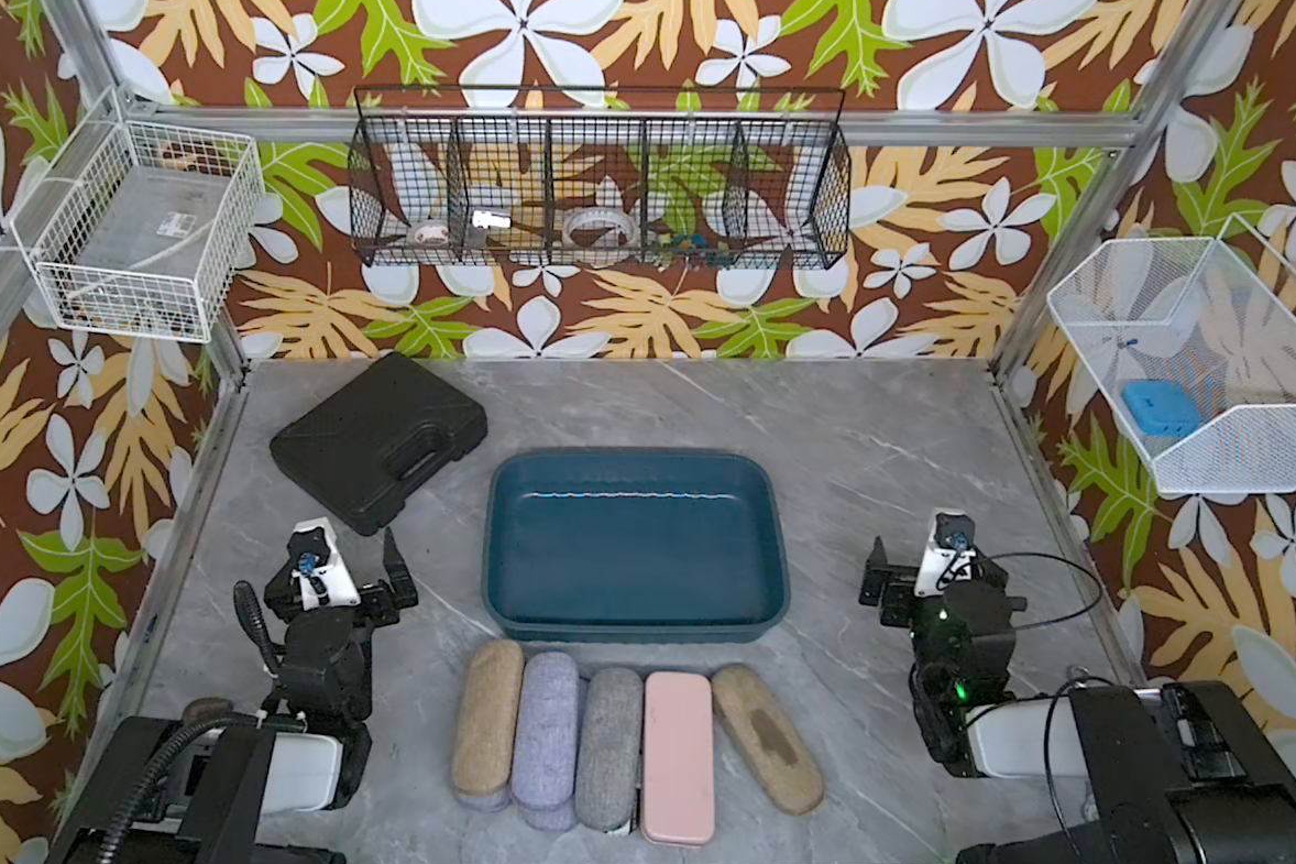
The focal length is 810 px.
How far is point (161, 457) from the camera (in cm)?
106.4
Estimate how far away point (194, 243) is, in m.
0.846
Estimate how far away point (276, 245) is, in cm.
110.3
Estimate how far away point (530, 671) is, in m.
0.859
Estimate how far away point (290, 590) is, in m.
0.799
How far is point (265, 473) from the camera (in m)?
1.095
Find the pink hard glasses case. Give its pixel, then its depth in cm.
(679, 704), 83.5 cm
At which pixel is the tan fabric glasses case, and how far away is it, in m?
(491, 696), 0.838 m
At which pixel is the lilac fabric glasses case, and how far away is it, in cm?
(544, 756), 79.8 cm
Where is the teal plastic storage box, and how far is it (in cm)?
(692, 553), 102.3 cm
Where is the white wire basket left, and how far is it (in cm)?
(136, 227), 86.6 cm
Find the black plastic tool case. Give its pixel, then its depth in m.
(358, 451), 1.058 m
